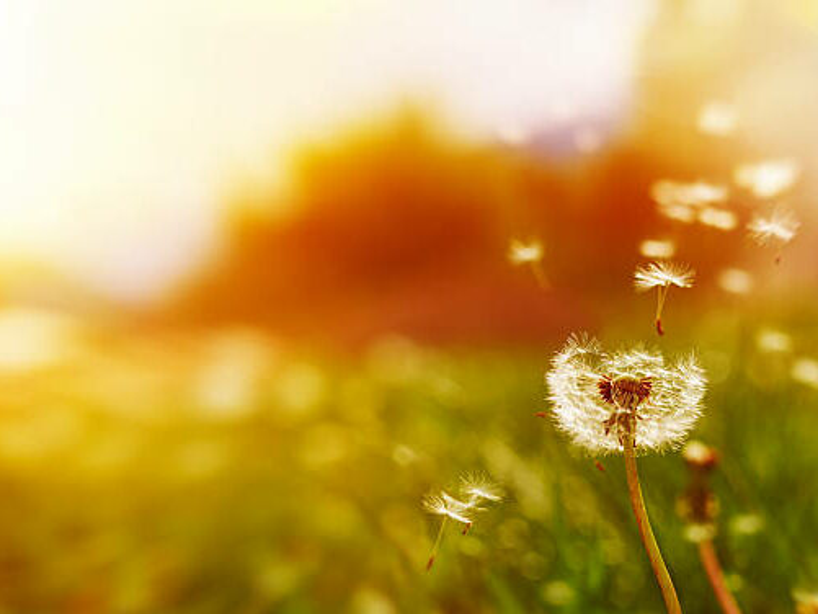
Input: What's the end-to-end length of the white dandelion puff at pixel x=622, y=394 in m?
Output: 0.043
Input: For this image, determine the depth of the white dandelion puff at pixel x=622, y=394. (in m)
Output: 0.345
